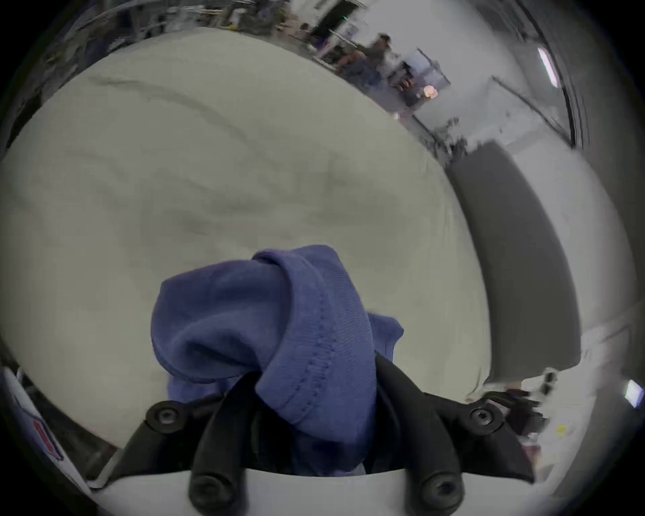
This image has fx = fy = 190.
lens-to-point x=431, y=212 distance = 58.5 centimetres
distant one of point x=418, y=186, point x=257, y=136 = Point x=418, y=186
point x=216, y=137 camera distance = 23.4 centimetres
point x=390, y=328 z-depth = 28.2 centimetres
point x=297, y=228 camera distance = 26.2 centimetres
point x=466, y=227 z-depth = 88.6 centimetres
